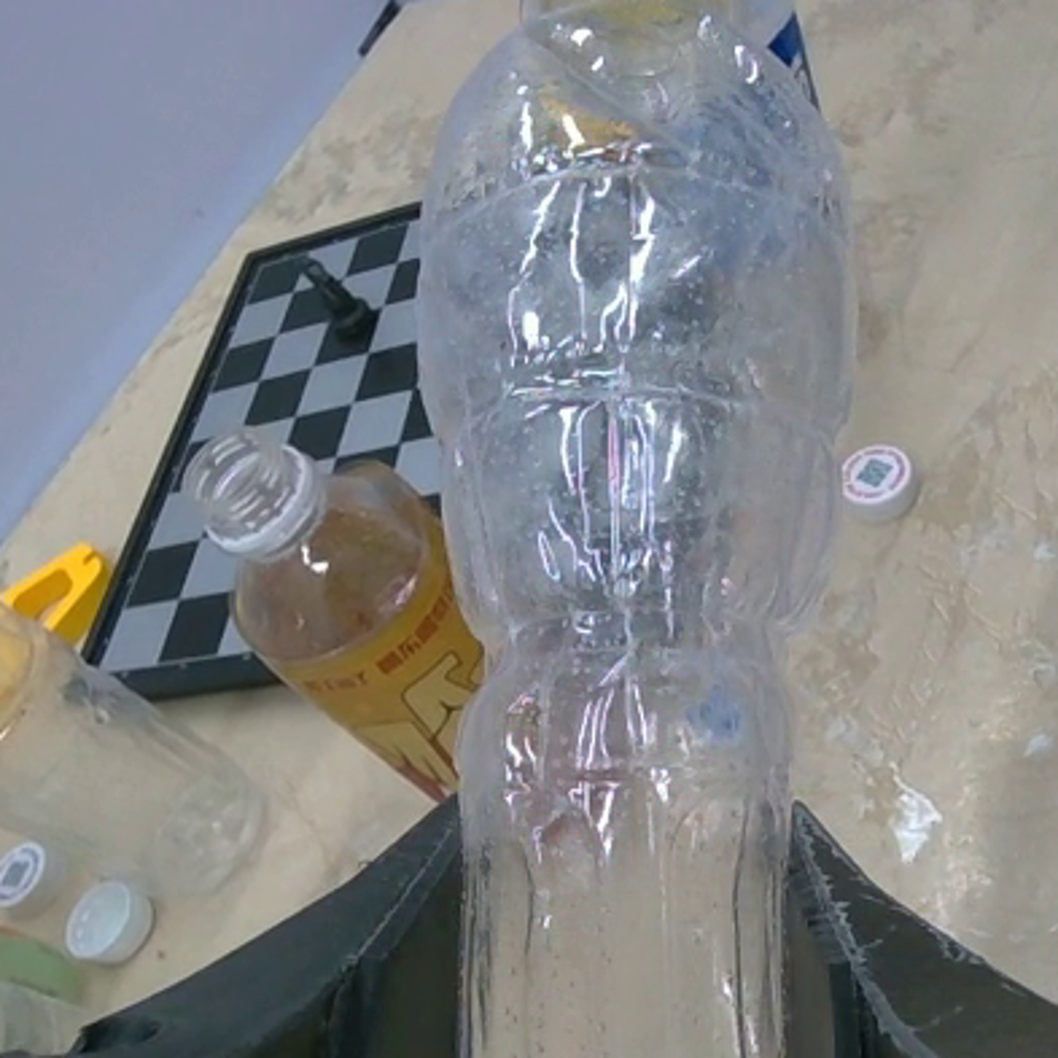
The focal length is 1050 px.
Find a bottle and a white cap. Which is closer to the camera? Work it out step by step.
Bottle: pixel (340, 598), depth: about 26.8 cm
White cap: pixel (109, 927), depth: about 41.6 cm
Comparison: 26.8 < 41.6
Answer: bottle
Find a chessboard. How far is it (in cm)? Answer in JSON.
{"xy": [281, 375], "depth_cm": 56.1}
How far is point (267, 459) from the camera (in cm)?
26.0
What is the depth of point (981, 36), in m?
0.546
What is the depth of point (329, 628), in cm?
26.9
